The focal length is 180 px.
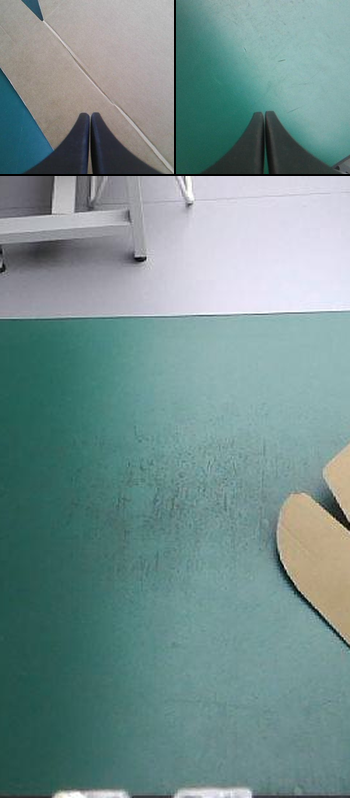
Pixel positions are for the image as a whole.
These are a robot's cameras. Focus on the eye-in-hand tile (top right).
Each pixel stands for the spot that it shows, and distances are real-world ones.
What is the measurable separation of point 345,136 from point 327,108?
0.033 m

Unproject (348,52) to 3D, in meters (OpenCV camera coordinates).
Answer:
(0.099, -0.040, 0.208)

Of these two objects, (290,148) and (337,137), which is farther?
(337,137)

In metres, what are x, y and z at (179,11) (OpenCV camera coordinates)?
(-0.120, -0.109, 0.256)

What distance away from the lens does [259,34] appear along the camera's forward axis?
23.0cm

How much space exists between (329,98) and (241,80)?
10.5 cm

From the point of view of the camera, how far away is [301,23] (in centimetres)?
22.4

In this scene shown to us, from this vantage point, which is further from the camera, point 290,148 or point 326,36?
point 326,36

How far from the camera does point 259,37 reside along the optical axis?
22.9 centimetres

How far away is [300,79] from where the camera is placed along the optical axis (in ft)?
0.689

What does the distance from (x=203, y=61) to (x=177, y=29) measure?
0.215 ft

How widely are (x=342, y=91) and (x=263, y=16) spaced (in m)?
0.136

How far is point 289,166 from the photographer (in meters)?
0.063

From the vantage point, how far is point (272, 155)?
2.84 inches

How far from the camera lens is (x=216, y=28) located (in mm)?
241

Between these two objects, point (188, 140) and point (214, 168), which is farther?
point (188, 140)

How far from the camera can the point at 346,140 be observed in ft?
0.622
